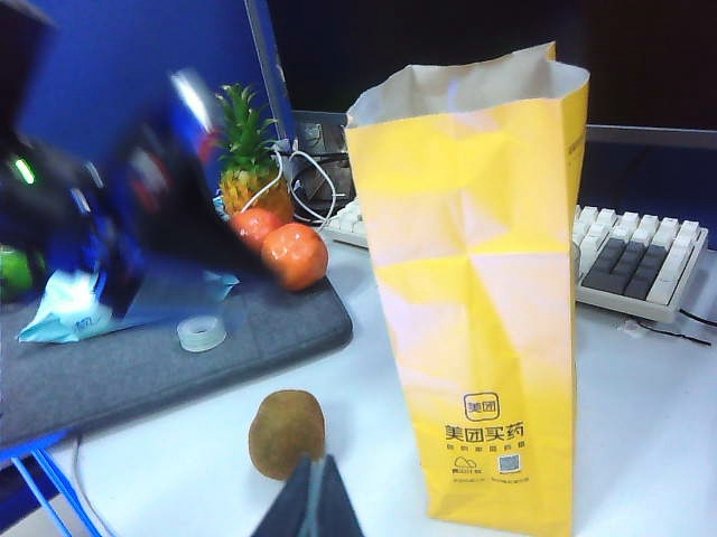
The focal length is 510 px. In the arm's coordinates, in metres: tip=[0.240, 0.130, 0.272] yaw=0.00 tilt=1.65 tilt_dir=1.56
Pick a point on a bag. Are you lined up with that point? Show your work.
Bag: pixel (466, 151)
Where the gripper would land if lowered straight down: below the picture
Offset right in the picture ~ 0.053 m
Offset up in the picture ~ 0.158 m
Picture right, in the arm's axes = (cos(yaw), sin(yaw)) = (cos(0.00), sin(0.00)) = (1.000, 0.000)
Picture up, in the arm's axes = (-sin(yaw), cos(yaw)) = (0.000, 1.000)
Move = offset right * picture right + offset up * picture up = 0.053 * (1.000, 0.000) + 0.158 * (0.000, 1.000) = (0.053, 0.158) m
Goal = tip + move = (0.240, 0.130) + (0.053, 0.158) = (0.293, 0.288) m
Length of the move = sqrt(0.053**2 + 0.158**2) = 0.167 m
Lined up (within 0.02 m)? 0.167 >= 0.02, so no
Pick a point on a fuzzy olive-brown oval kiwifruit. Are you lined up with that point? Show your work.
Fuzzy olive-brown oval kiwifruit: pixel (287, 425)
Where the gripper would land if lowered straight down: below the picture
Offset right in the picture ~ -0.083 m
Offset up in the picture ~ 0.224 m
Picture right, in the arm's axes = (cos(yaw), sin(yaw)) = (cos(0.00), sin(0.00)) = (1.000, 0.000)
Picture up, in the arm's axes = (-sin(yaw), cos(yaw)) = (0.000, 1.000)
Move = offset right * picture right + offset up * picture up = -0.083 * (1.000, 0.000) + 0.224 * (0.000, 1.000) = (-0.083, 0.224) m
Goal = tip + move = (0.240, 0.130) + (-0.083, 0.224) = (0.157, 0.354) m
Length of the move = sqrt((-0.083)**2 + 0.224**2) = 0.239 m
Lined up (within 0.02 m)? 0.239 >= 0.02, so no
